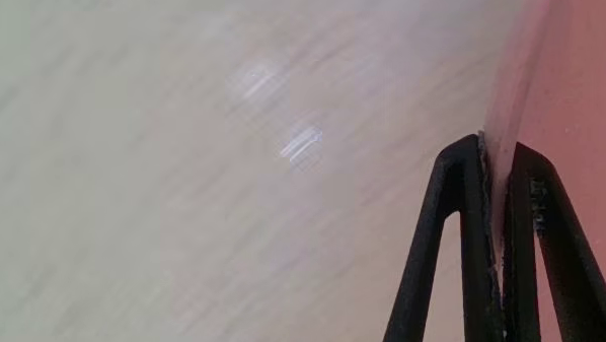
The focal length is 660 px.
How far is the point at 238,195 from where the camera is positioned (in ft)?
0.766

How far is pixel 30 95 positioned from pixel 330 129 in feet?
0.310

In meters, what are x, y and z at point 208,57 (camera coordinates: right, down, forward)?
(-0.029, -0.037, 0.223)

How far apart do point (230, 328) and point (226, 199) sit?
48mm

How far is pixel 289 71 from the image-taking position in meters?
0.223

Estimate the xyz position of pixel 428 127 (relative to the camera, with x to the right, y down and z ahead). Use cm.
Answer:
(4.3, -1.5, 22.0)

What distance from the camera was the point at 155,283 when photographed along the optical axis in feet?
0.787

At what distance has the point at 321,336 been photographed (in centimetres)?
24.1

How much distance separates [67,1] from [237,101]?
59 millimetres

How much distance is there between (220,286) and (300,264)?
2.9 cm

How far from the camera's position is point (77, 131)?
0.754ft

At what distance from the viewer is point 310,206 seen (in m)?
0.232

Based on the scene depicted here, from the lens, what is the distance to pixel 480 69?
215 mm

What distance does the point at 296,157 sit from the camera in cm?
22.9

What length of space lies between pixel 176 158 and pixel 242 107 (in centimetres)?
2.8

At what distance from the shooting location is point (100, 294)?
0.785ft

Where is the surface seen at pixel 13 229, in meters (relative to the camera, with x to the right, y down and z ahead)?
(-0.093, 0.020, 0.234)
